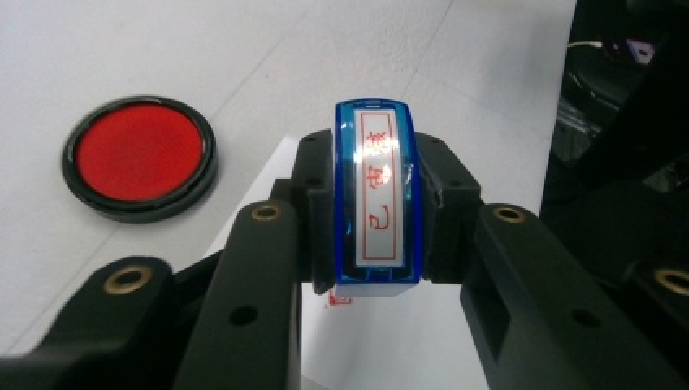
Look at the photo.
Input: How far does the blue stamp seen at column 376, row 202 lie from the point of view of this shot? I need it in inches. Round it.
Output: roughly 3 inches
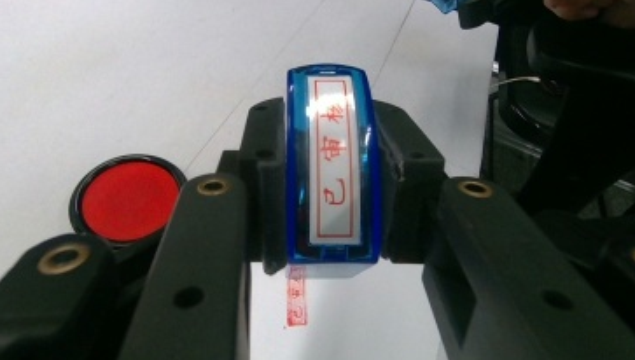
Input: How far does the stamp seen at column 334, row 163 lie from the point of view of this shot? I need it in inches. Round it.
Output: roughly 4 inches
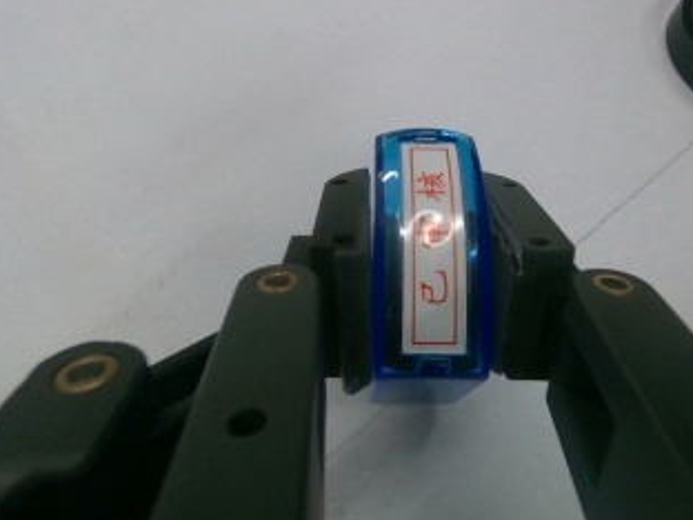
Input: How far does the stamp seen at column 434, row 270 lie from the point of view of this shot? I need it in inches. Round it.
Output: roughly 4 inches
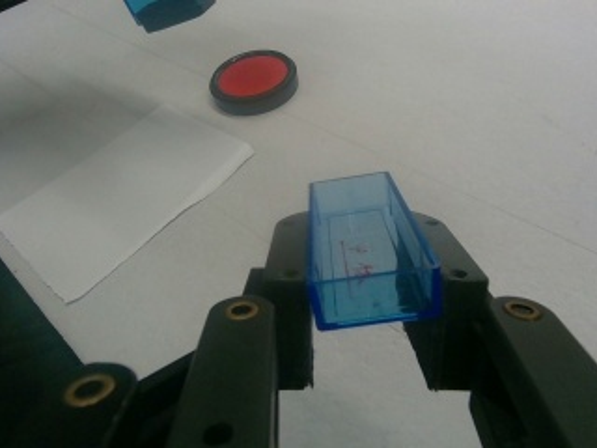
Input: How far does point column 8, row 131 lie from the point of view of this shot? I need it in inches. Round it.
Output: roughly 14 inches
